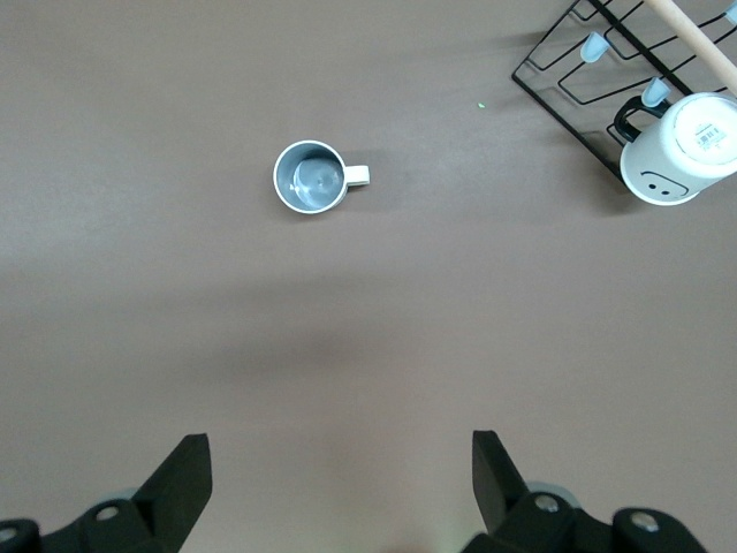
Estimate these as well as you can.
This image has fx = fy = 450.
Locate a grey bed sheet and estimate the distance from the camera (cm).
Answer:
I'd need a view that shows the grey bed sheet, and this one doesn't.
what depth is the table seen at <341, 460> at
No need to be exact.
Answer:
66 centimetres.
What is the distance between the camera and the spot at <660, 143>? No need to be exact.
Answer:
44 centimetres.
